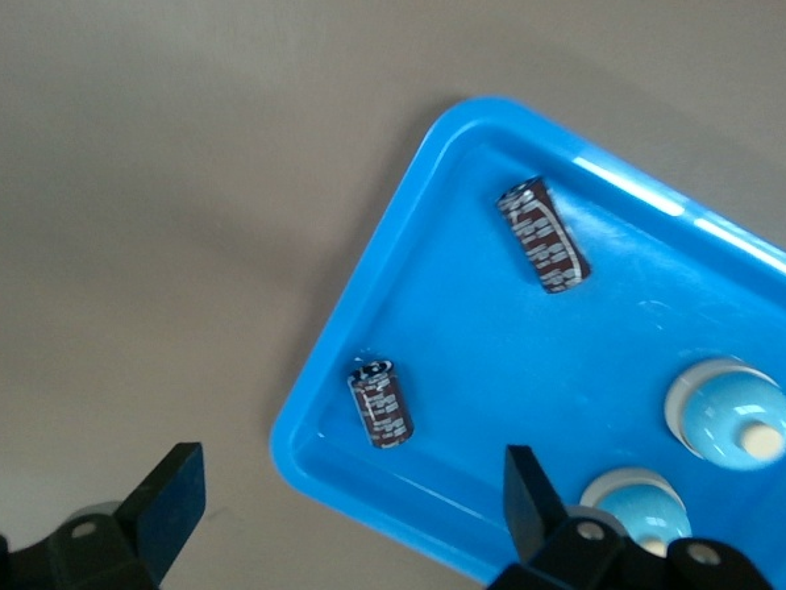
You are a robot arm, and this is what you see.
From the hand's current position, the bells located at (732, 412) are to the right.
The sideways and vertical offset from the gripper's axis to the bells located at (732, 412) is 204 millimeters right and 22 millimeters down.
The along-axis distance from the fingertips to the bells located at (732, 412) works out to 117 millimeters.
